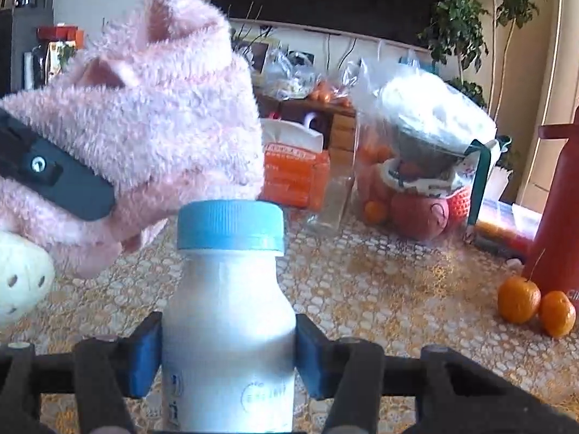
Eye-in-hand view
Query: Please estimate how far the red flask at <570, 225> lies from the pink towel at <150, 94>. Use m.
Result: 0.439 metres
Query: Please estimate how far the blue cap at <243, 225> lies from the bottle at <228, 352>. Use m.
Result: 0.038 metres
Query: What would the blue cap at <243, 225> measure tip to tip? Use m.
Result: 0.033 metres
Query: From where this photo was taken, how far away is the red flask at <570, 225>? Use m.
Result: 0.320 metres
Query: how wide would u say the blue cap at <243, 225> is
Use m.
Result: 0.015 metres
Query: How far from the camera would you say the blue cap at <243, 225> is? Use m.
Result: 0.120 metres
